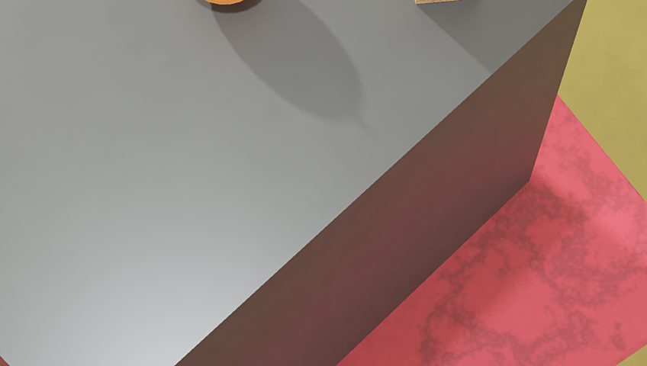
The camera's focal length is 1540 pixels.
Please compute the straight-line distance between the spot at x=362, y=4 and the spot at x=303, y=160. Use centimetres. approximately 13.4 centimetres
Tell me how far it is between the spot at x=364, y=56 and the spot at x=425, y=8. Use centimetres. approximately 6.1 centimetres
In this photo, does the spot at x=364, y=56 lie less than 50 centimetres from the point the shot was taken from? no
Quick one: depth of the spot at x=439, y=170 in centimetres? approximately 119.2 centimetres
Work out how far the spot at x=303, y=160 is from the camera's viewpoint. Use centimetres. approximately 108.3 centimetres
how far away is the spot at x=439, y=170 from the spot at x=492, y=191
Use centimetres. approximately 20.7 centimetres
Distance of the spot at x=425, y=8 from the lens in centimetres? approximately 113.4 centimetres
